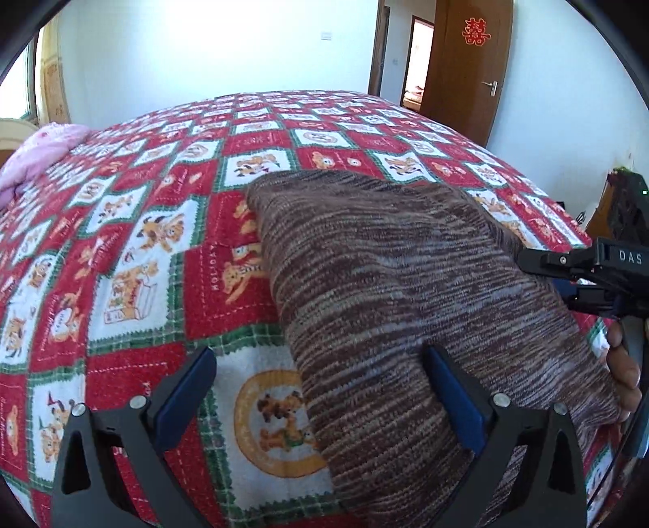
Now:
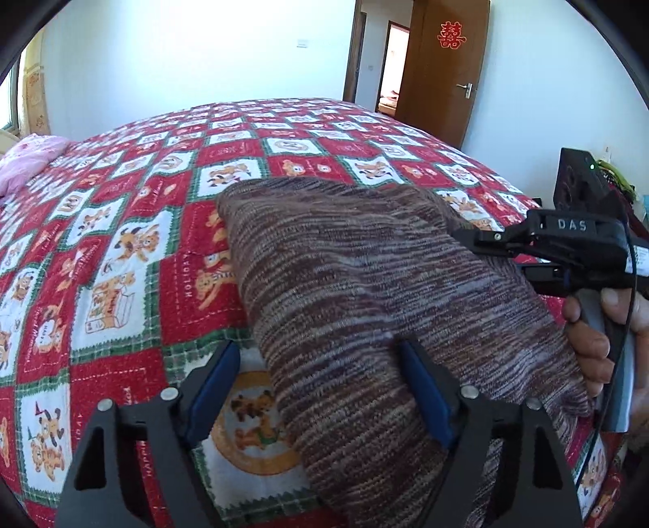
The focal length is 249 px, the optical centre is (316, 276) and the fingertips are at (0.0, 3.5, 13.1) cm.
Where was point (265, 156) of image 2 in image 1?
[294, 147]
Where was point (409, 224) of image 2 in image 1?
[446, 224]
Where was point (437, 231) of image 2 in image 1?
[474, 232]
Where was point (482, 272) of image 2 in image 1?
[515, 279]
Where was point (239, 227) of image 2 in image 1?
[271, 221]
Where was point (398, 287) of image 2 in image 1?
[434, 291]
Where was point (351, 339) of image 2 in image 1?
[389, 346]
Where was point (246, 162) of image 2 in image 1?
[274, 153]
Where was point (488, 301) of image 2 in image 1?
[519, 309]
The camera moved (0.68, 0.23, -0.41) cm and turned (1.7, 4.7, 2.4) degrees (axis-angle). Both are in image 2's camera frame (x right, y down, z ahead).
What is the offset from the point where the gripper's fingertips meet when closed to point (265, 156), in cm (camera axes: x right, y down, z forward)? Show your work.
In image 1: (294, 147)
Lens distortion: too large to triangulate
Depth by eye ~ 27.2 cm
Right of the camera ~ -6.1 cm
Down from the camera ~ -14.5 cm
From the fingertips = (right, down, depth) - fingertips = (-6.1, -14.5, 27.2) - (0.0, 3.5, 13.1) = (-6.1, -18.0, 14.1) cm
Is that point where the fingertips would close? no
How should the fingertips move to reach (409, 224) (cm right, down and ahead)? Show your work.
In image 1: (446, 224)
Lens distortion: too large to triangulate
Depth by eye ~ 14.5 cm
Right of the camera ~ 5.8 cm
Down from the camera ~ -3.3 cm
From the fingertips = (right, down, depth) - fingertips = (5.8, -3.3, 14.5) - (0.0, 3.5, 13.1) = (5.8, -6.8, 1.4) cm
Is that point where the fingertips would close? no
